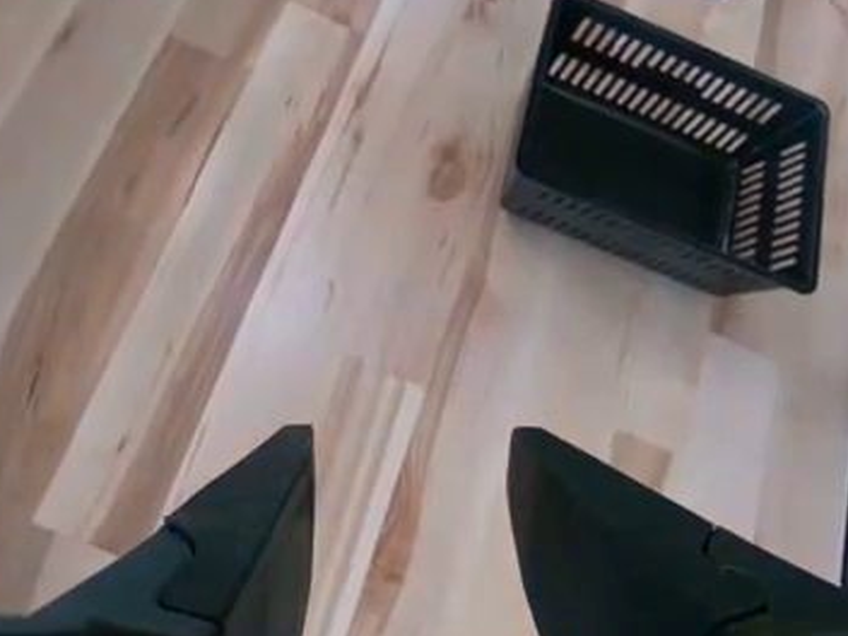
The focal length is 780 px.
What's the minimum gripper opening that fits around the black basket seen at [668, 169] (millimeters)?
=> Around 109 mm, I'd say.
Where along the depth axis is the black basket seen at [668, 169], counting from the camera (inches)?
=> The black basket seen at [668, 169] sits about 16.8 in away.
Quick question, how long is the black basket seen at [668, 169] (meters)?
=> Best guess, 0.154 m.
